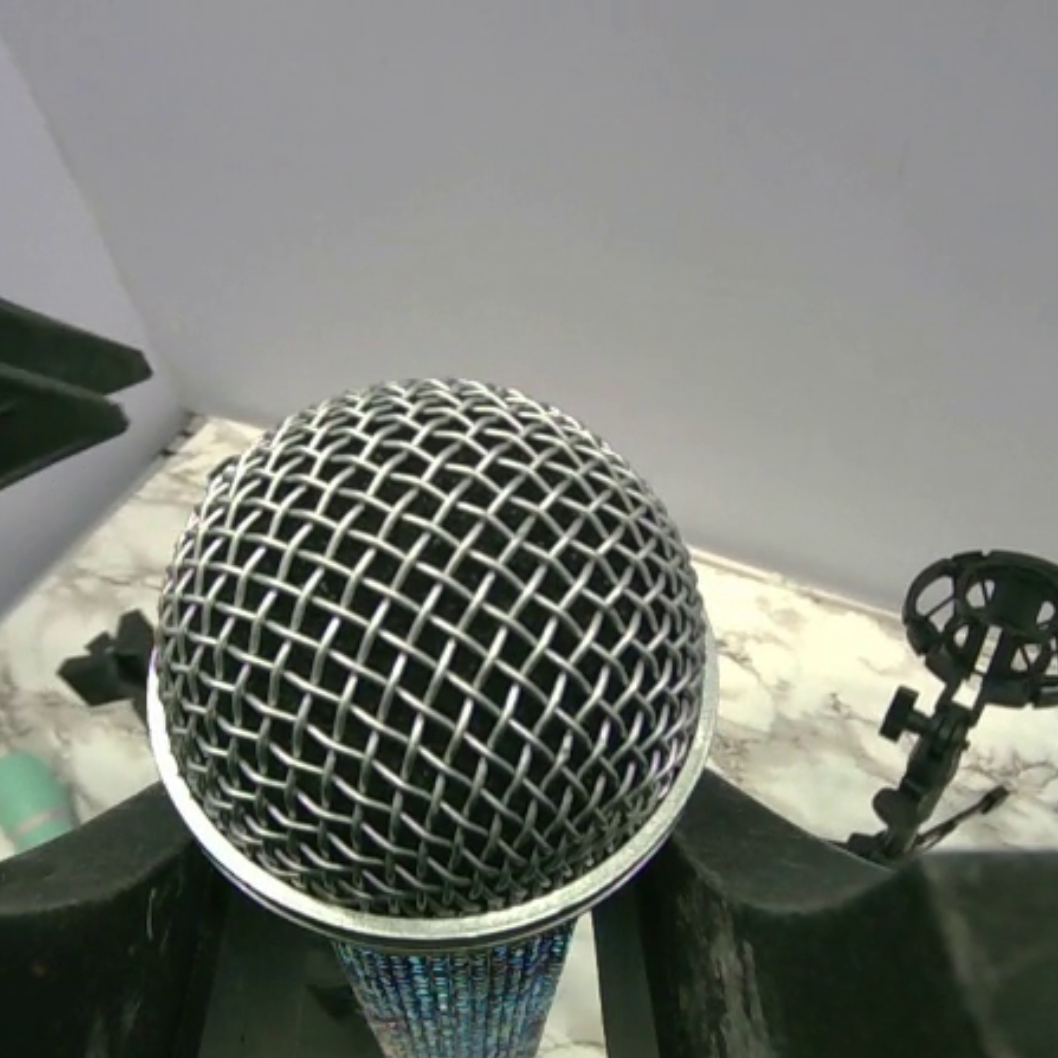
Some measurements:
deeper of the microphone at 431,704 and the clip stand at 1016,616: The clip stand.
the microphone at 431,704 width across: 4.9 centimetres.
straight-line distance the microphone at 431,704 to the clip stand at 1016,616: 44.9 centimetres.
